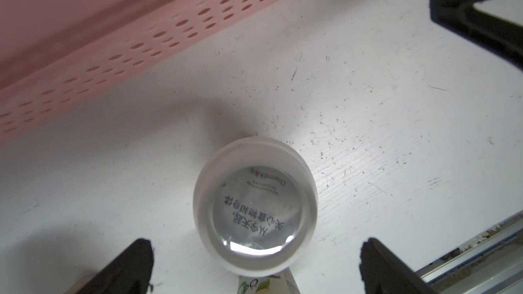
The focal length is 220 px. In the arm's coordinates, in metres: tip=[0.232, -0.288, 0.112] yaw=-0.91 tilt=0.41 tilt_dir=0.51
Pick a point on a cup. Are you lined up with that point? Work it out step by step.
Cup: pixel (254, 201)
Going straight down, the gripper lands at: (254, 218)
Offset right in the image ≈ 0.000 m
Offset up in the image ≈ 0.009 m
Image right, in the arm's axes = (cos(yaw), sin(yaw)) = (cos(-0.91), sin(-0.91)) = (0.614, -0.790)
Image up, in the arm's axes = (-sin(yaw), cos(yaw)) = (0.790, 0.614)
Move = offset right × image right + offset up × image up = 0.000 × (0.614, -0.790) + 0.009 × (0.790, 0.614) = (0.007, 0.006) m
New position = tip + move = (0.232, -0.288) + (0.007, 0.006) = (0.239, -0.282) m
Distance to move = √(0.007² + 0.006²) = 0.009 m
Lined up (within 0.02 m)? 0.009 < 0.02, so yes
